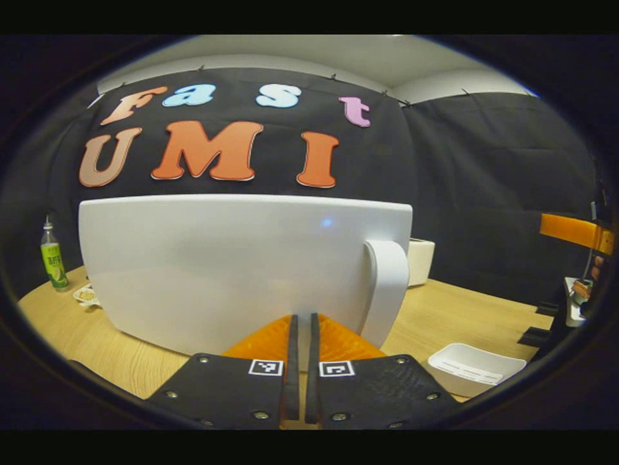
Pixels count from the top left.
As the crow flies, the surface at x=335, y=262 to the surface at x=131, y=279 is 17 cm.
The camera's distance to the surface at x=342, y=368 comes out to 6 cm.
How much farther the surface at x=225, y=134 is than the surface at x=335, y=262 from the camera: 45 cm.
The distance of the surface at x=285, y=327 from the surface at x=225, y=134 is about 70 cm.
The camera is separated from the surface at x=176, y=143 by 53 cm.
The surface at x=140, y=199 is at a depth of 11 cm.
